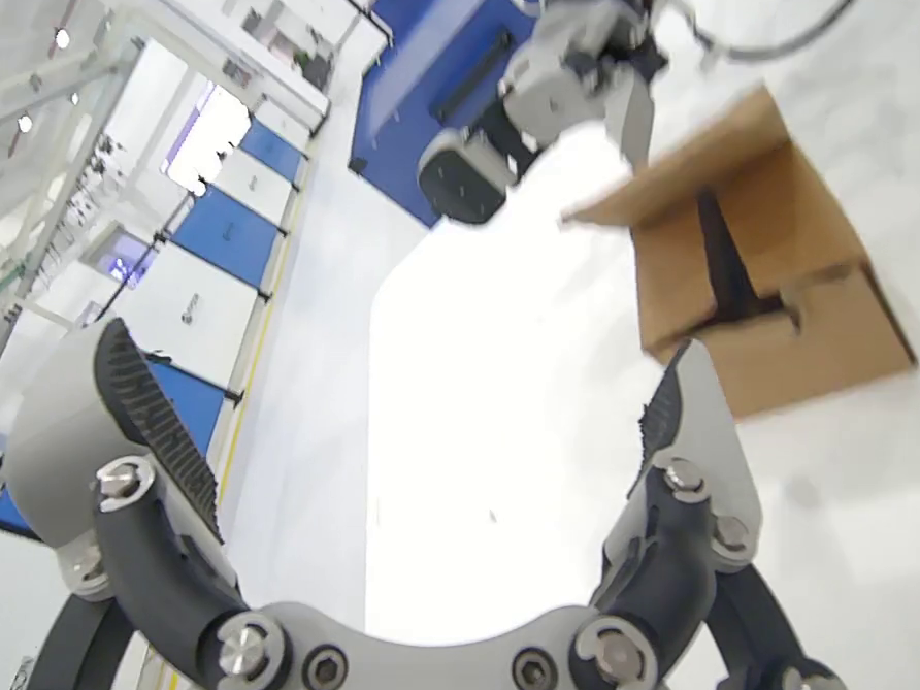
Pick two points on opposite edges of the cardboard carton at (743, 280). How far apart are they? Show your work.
Actual size: about 12.7 cm
Opposite edges: (666, 155), (815, 396)
Size in pixels = sqrt((815 - 666)^2 + (396 - 155)^2) = 283 px
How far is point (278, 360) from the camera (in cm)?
353.5
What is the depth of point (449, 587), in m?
0.342
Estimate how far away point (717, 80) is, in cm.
38.3
